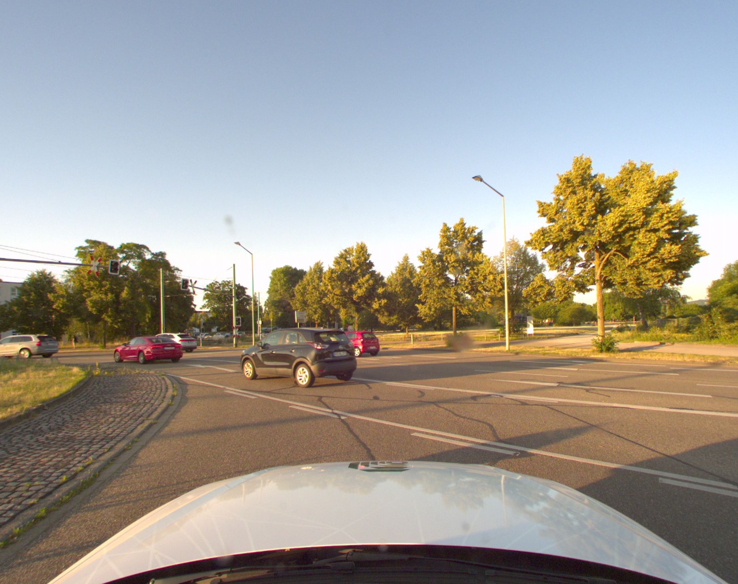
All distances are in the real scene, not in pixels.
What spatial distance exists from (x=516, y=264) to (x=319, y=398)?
27601mm

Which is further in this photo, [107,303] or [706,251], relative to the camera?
[107,303]

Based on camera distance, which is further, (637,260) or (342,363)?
(637,260)

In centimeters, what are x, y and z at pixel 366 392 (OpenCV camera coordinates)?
(-7, 237, 847)

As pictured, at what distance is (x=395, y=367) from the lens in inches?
556

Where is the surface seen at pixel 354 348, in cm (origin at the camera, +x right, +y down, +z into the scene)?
(-40, 153, 970)

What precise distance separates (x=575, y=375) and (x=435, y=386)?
510 cm

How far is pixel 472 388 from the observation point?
9.01m

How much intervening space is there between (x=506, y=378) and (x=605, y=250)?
15.0 metres

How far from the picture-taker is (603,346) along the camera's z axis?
60.1 ft

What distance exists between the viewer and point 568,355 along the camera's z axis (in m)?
17.9

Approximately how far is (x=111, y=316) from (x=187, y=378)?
35315 mm

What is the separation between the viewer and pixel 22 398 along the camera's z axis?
24.3ft

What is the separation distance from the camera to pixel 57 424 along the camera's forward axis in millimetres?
5622

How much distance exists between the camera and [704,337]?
2415 cm

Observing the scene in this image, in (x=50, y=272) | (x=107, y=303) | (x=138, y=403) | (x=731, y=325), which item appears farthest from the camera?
(x=50, y=272)

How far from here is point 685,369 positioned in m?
12.5

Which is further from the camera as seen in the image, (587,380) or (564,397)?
(587,380)

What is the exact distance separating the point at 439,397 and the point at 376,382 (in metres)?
2.65

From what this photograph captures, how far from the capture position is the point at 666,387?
8.68m

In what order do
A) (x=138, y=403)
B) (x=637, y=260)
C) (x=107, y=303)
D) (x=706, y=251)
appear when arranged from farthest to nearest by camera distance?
(x=107, y=303), (x=706, y=251), (x=637, y=260), (x=138, y=403)

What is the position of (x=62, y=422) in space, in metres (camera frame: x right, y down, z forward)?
(-4.89, 2.06, 5.70)

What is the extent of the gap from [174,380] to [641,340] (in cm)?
2715
